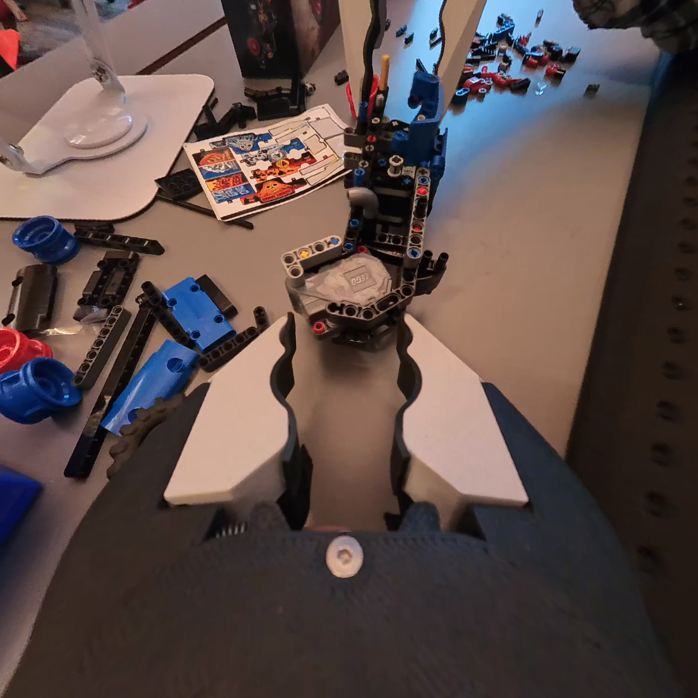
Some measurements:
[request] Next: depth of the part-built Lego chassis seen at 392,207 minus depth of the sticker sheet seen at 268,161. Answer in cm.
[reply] Around -9.1 cm, I think.
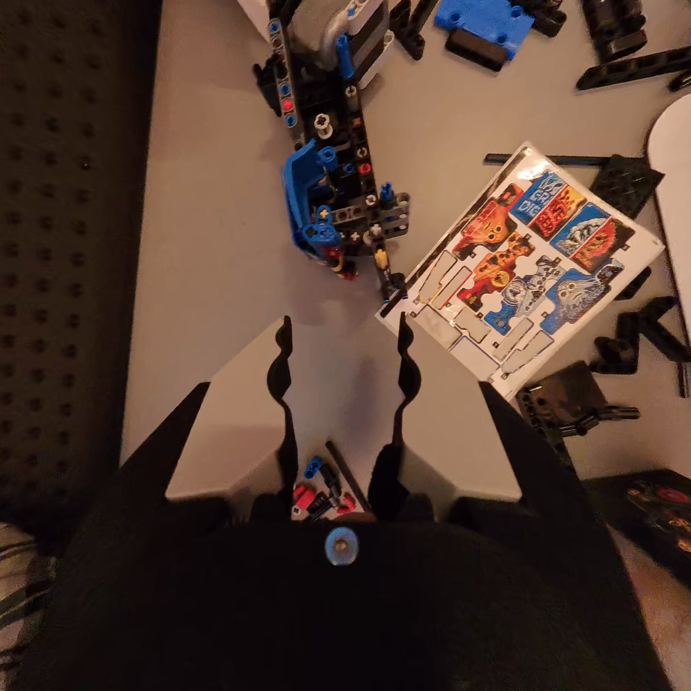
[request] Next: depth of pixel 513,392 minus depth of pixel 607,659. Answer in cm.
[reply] Around 15.7 cm, I think.
